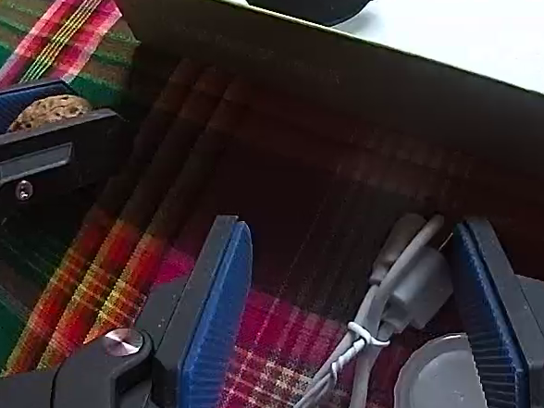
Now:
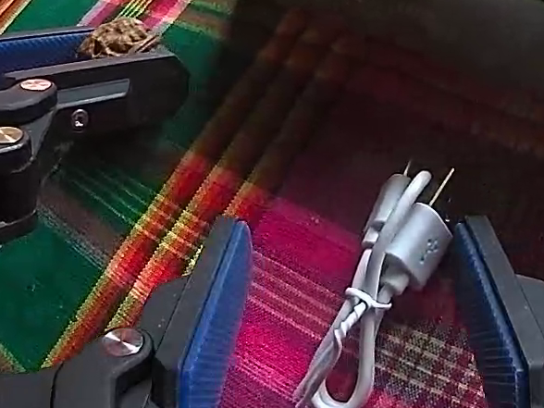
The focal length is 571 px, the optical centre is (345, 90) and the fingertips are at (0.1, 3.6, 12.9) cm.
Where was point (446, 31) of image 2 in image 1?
[327, 81]
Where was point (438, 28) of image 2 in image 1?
[319, 77]
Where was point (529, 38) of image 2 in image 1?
[410, 88]
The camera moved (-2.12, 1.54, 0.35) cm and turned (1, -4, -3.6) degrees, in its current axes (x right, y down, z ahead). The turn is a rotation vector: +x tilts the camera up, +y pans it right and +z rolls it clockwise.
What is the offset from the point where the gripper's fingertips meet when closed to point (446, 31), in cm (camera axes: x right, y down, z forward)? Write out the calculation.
In image 1: (327, 81)
Lens distortion: small
Corrected for the turn = (327, 81) rotated by (-1, 4, 3.6) degrees = (367, 91)
Disparity in x = 367 - 446 = -79 px
Pixels from centre = 367 - 345 = 22 px
Depth = (focal length · move right - pixels from centre · move ahead) / disparity = (571 · (-2.12) - 22 · 0.35) / (-79) = (-1210.52 - 7.7) / (-79) = -1218.22 / (-79) = 15.4 cm
Right of the camera = (x - centre x) · depth / focal length = (446 - 345) · 15.4 / 571 = 2.7 cm
Down from the camera = (y - centre y) · depth / focal length = (31 - 90) · 15.4 / 571 = -1.6 cm
Offset = (right, down, depth) - fingertips = (2.7, -1.6, 15.4) - (0.1, 3.6, 12.9) = (2.6, -5.2, 2.5) cm
Between the fingers? no
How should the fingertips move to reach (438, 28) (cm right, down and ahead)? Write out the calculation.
In image 1: (319, 77)
Lens distortion: small
Corrected for the turn = (319, 77) rotated by (-1, 4, 3.6) degrees = (359, 87)
Disparity in x = 359 - 438 = -79 px
Pixels from centre = 359 - 345 = 14 px
Depth = (focal length · move right - pixels from centre · move ahead) / disparity = (571 · (-2.12) - 14 · 0.35) / (-79) = (-1210.52 - 4.9) / (-79) = -1215.42 / (-79) = 15.4 cm
Right of the camera = (x - centre x) · depth / focal length = (438 - 345) · 15.4 / 571 = 2.5 cm
Down from the camera = (y - centre y) · depth / focal length = (28 - 90) · 15.4 / 571 = -1.7 cm
Offset = (right, down, depth) - fingertips = (2.5, -1.7, 15.4) - (0.1, 3.6, 12.9) = (2.4, -5.3, 2.5) cm
Between the fingers? no
